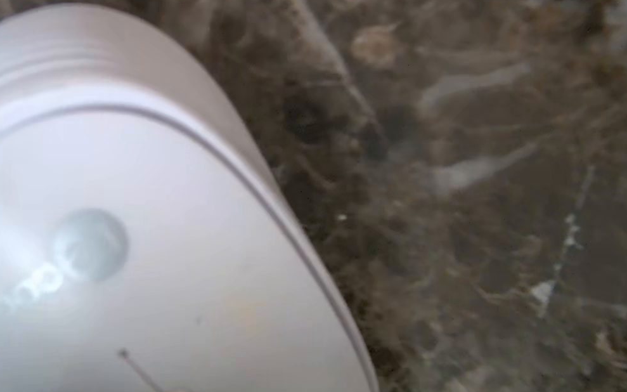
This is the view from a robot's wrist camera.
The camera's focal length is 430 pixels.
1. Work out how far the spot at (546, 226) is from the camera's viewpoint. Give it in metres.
About 0.103 metres
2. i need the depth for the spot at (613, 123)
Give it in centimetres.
About 10.1 centimetres
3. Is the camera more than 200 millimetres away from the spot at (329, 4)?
No
